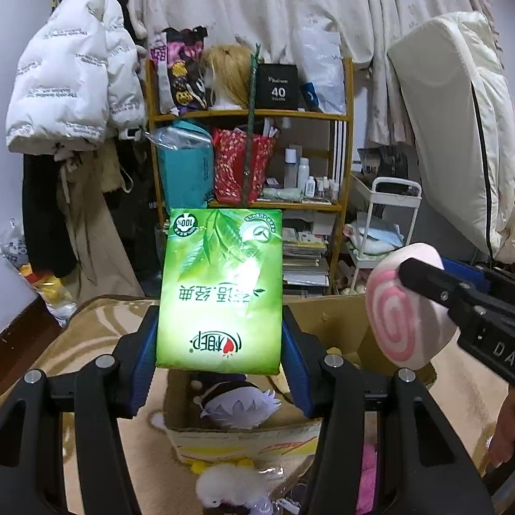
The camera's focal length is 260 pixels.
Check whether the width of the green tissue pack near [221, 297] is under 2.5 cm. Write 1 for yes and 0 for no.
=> 0
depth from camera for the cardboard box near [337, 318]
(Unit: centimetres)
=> 28.2 cm
